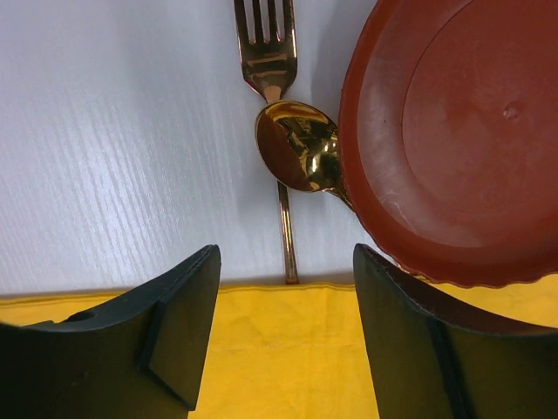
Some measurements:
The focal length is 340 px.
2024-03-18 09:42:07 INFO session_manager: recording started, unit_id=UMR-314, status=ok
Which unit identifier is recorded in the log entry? UMR-314
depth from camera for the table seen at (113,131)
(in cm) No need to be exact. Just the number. 15
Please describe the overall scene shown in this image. A gold-coloured fork and spoon lie crossed on a pale surface, beside a reddish-brown round dish that is partly out of frame. A bright yellow area runs along the bottom of the view. Two dark gripper fingers extend into the picture from the lower corners.
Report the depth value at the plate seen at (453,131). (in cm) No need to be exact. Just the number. 16
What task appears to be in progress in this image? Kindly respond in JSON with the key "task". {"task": "possibly picking up or arranging tableware with a gripper"}
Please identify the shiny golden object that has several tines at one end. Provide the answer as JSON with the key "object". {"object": "fork"}
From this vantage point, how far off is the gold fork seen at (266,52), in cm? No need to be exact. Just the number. 14
